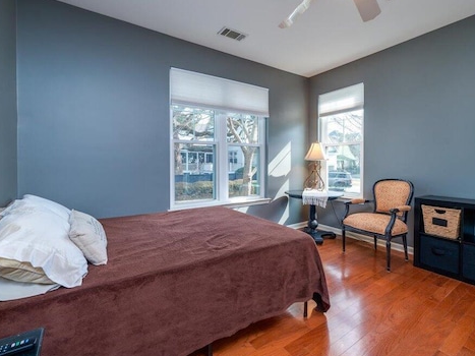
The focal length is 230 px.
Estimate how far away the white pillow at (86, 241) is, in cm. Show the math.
Endpoints: (70, 212), (107, 260)
Actual span ≈ 35.4 cm
Span in the image = sqrt((107 - 70)^2 + (260 - 212)^2) = 61 px
Depth = focal length * actual span / span in the image = 230 * 35.4 / 61 = 133.5 cm
